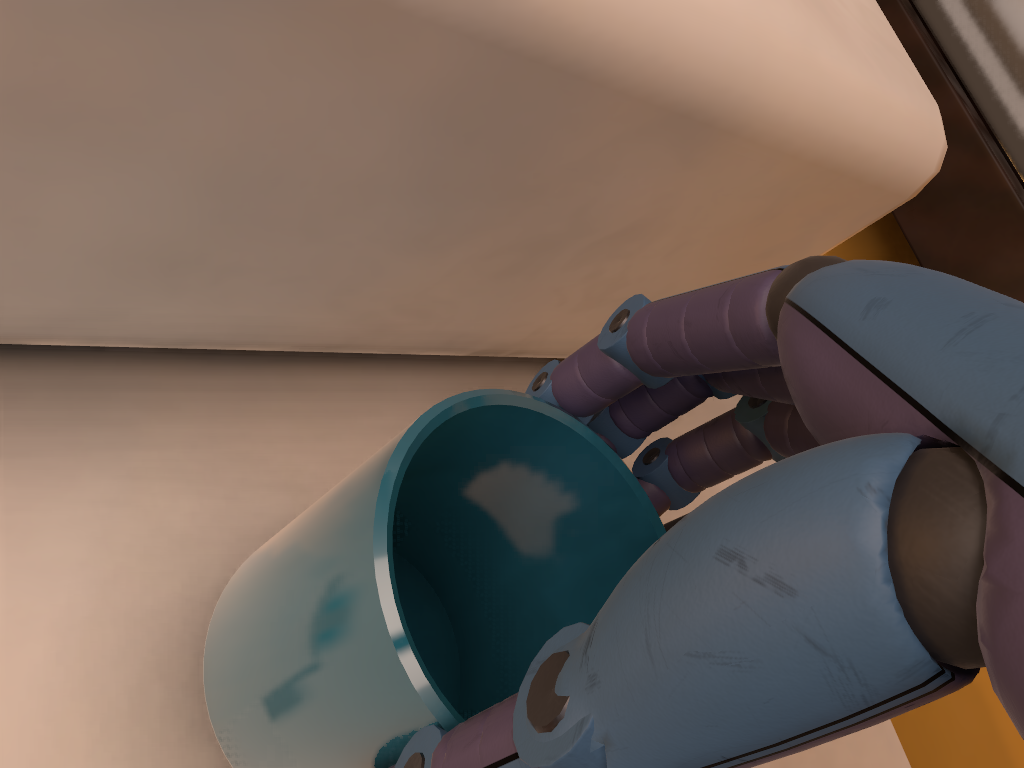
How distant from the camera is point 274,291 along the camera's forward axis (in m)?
0.24

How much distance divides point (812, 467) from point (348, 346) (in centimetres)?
21.9

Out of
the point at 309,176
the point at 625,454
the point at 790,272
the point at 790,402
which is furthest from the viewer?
the point at 625,454

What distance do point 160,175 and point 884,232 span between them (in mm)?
499

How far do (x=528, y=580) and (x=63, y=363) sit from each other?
0.498 feet

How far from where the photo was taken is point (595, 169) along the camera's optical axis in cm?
22.9

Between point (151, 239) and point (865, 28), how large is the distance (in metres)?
0.25

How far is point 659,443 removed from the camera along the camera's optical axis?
219 millimetres

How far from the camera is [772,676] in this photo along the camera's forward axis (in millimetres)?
87

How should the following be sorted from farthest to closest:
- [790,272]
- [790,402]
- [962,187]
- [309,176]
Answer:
[962,187] > [309,176] > [790,402] > [790,272]

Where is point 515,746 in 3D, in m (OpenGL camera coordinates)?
(0.001, -0.053, -0.119)

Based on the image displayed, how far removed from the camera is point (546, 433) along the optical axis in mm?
202

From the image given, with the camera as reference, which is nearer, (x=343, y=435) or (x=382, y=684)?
(x=382, y=684)

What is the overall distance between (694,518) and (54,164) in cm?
14.5

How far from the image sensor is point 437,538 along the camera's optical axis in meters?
0.24

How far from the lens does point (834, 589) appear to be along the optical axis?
0.267ft

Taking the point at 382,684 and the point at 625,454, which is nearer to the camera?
the point at 382,684

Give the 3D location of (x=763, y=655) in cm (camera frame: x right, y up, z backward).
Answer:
(2.6, -2.9, -8.6)

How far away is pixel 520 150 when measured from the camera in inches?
8.25

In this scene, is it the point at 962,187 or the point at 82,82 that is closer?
the point at 82,82

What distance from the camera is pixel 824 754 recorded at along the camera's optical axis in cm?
38.3

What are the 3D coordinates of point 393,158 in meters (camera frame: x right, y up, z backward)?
(-0.028, 0.054, -0.197)

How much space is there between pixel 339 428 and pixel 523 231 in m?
0.10
